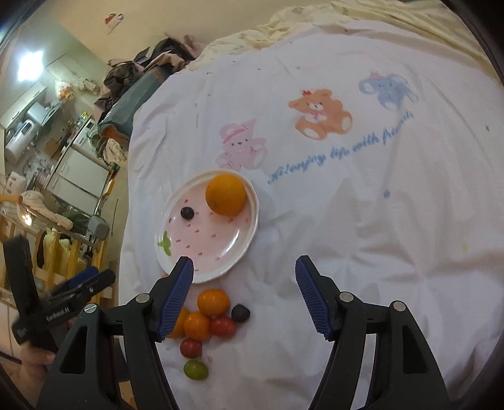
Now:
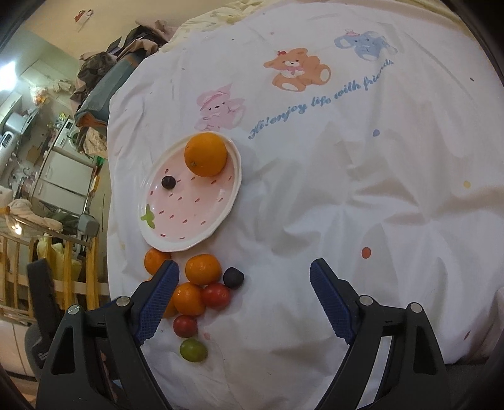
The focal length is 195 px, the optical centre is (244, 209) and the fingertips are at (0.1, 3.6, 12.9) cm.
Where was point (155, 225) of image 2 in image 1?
[171, 253]
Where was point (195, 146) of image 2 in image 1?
[215, 188]
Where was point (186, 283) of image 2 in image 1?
[197, 311]
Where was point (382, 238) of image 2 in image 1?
[376, 295]
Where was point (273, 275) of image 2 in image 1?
[276, 315]
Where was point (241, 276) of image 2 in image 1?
[247, 312]
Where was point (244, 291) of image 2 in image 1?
[248, 326]
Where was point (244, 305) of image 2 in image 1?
[247, 337]
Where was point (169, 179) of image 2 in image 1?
[188, 210]
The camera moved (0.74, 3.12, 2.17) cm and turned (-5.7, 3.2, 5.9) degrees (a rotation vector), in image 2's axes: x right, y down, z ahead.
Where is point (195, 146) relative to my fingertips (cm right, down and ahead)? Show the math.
Match in image 1: (215, 188)
Lens distortion: too large to triangulate
Depth ≈ 24.6 cm
Right of the camera ≈ -6.6 cm
Down from the camera ≈ -8.6 cm
From the fingertips = (right, down, depth) - fingertips = (-6.6, -8.6, 24.6) - (0.1, 3.6, 12.9) = (-6.7, -12.2, 11.7) cm
Between the fingers? no
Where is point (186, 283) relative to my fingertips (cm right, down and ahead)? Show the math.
Match in image 1: (197, 311)
Lens distortion: large, but it has little effect on this depth
Without the rotation = (197, 311) rotated by (5.7, -3.2, -5.9) degrees = (197, 293)
Disparity in x = 197 - 186 = 11 px
Pixels from centre = 197 - 244 = -47 px
Depth = (focal length × move right - pixels from centre × move ahead) / disparity = (195 × 0.74 - (-47) × 2.17) / 11 = (144.3 - (-101.99)) / 11 = 246.29 / 11 = 22.4 cm
Right of the camera ≈ -7.2 cm
Down from the camera ≈ 9.1 cm
From the fingertips = (right, down, depth) - fingertips = (-7.2, 9.1, 22.4) - (0.1, 3.6, 12.9) = (-7.3, 5.5, 9.5) cm
Between the fingers? no
